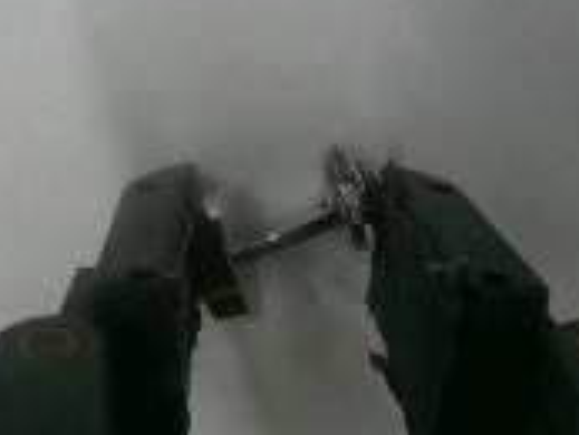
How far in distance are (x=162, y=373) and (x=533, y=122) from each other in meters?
0.06

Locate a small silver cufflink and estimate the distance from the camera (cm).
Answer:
(279, 235), 10.8 cm

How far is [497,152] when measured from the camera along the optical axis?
0.352ft

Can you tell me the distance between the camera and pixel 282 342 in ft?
0.38

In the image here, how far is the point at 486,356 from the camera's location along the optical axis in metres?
0.07

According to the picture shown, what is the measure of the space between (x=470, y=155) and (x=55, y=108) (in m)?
0.06

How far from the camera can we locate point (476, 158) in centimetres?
10.7

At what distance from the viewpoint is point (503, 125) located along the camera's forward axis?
4.17 inches

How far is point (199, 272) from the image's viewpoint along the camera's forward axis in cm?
9.6

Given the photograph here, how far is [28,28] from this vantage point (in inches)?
3.68

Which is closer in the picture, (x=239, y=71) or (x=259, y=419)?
(x=239, y=71)

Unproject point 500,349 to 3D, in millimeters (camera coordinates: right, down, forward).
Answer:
(20, 13, 72)

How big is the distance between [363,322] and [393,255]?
0.102 ft

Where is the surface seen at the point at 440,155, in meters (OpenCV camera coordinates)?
(0.021, -0.009, 0.107)

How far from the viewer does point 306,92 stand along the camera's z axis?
0.10 m
